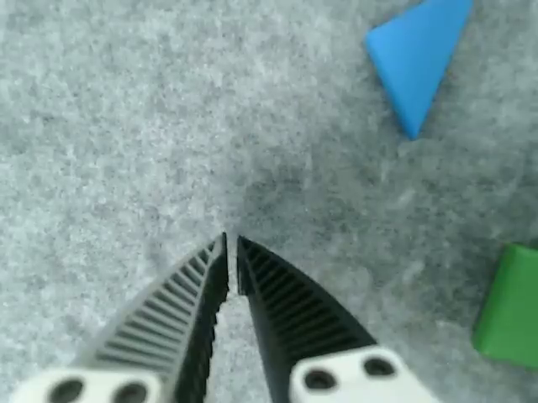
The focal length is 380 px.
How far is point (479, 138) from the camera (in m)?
0.12
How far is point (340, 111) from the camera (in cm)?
12.1
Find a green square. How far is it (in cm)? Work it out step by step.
Location: (507, 329)
Endpoints: (505, 249), (505, 359)
Size in the image = 359 − 249 = 110 px
True size ≈ 3.3 cm
Depth = focal length × true size / size in the image = 380 × 3.3 / 110 = 11.4 cm
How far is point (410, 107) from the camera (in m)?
0.11
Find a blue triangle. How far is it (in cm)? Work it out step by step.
Location: (409, 49)
Endpoints: (366, 38), (444, 70)
Size in the image = √((444 − 366)² + (70 − 38)²) = 84 px
True size ≈ 2.4 cm
Depth = focal length × true size / size in the image = 380 × 2.4 / 84 = 10.9 cm
